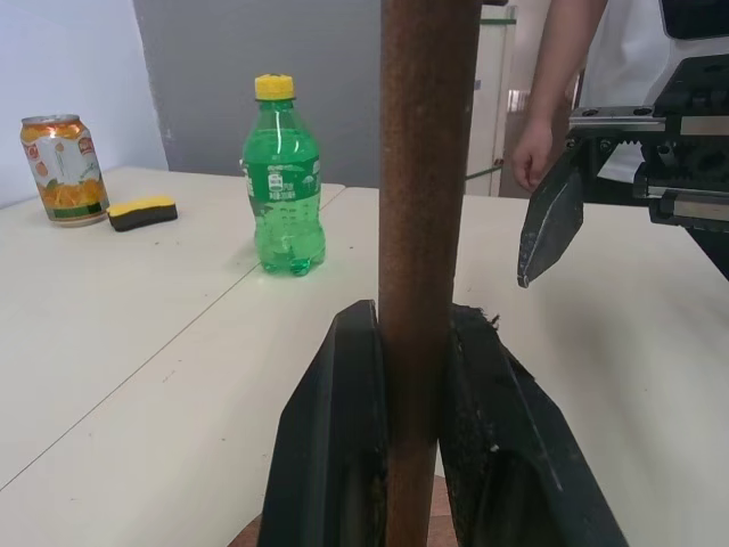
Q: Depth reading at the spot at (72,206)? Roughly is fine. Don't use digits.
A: five hundred ten millimetres
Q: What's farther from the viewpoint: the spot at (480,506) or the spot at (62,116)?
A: the spot at (62,116)
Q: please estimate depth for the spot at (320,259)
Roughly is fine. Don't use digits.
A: four hundred thirteen millimetres
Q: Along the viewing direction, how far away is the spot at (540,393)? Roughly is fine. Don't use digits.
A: sixty-seven millimetres
